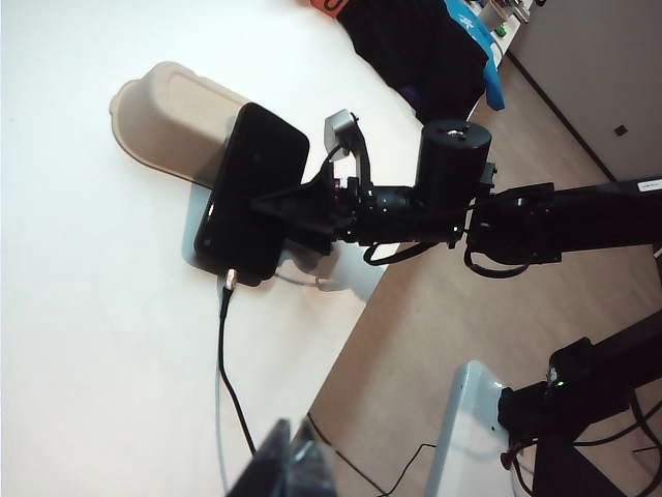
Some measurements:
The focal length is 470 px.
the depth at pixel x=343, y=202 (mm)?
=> 424 mm
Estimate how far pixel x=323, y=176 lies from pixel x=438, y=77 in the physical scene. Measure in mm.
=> 531 mm
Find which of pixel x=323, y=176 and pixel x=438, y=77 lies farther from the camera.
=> pixel x=438, y=77
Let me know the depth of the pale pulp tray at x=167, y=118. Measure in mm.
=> 419 mm
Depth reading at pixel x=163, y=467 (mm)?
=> 328 mm
